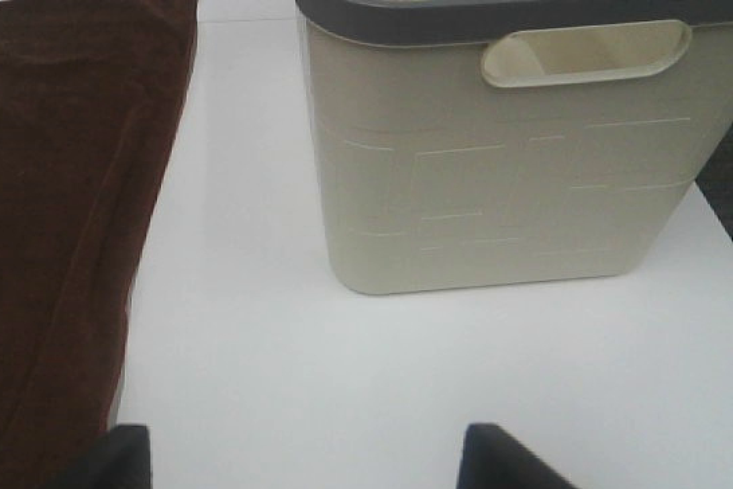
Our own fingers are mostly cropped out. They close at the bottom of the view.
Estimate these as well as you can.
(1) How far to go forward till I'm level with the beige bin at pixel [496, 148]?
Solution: Looking down the gripper's axis, the fingertips are behind the beige bin at pixel [496, 148] by 25.7 centimetres.
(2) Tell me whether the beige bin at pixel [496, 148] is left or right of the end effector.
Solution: To reach the beige bin at pixel [496, 148], the hand has to go right.
